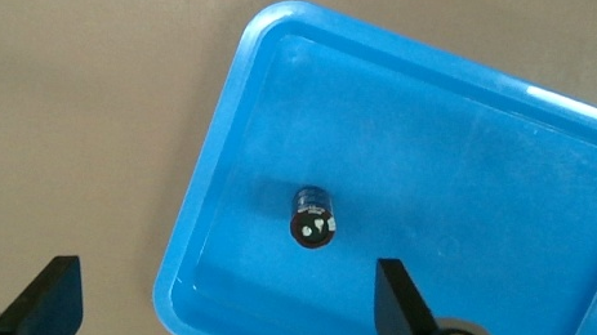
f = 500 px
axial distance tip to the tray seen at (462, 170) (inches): 8.0
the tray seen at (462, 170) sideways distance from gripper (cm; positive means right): +15.9
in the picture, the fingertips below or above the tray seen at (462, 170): below
